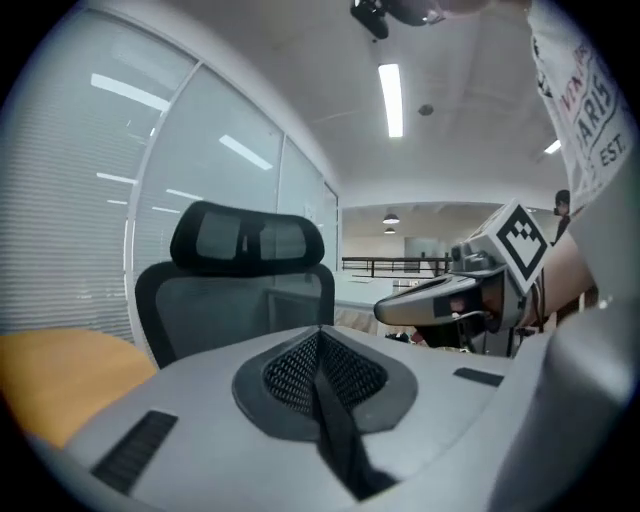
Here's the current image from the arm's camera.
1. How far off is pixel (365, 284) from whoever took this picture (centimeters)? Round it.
Approx. 134 cm
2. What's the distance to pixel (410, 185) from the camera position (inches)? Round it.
Approx. 100 in
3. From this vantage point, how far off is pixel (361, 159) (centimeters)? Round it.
Approx. 280 cm
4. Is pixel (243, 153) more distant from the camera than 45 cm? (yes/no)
Yes
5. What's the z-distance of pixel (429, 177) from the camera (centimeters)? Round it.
Approx. 235 cm
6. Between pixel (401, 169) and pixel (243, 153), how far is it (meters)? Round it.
Approx. 2.87 m
